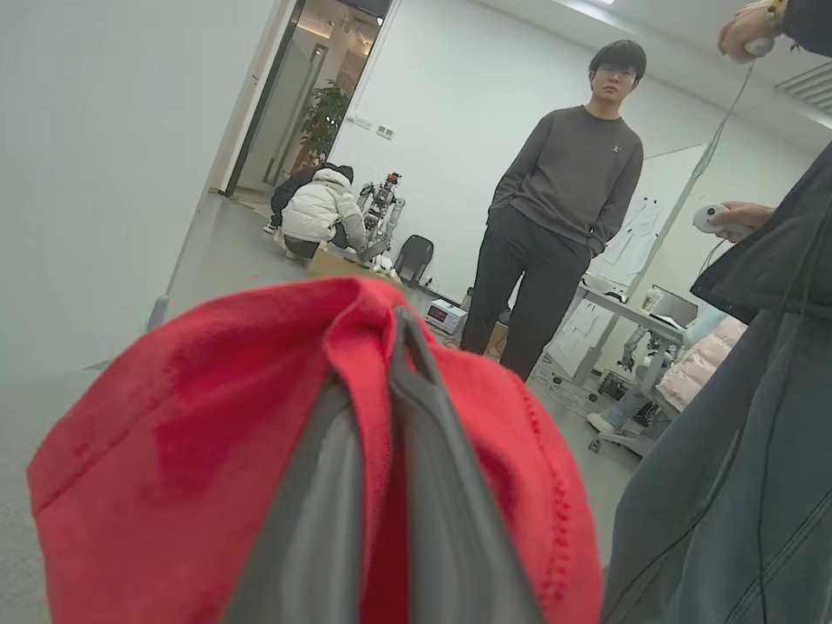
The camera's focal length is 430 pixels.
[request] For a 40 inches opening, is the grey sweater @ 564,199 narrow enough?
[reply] Yes
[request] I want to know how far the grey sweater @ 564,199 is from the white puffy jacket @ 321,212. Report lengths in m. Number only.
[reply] 1.753
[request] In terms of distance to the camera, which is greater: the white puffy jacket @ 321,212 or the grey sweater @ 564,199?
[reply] white puffy jacket
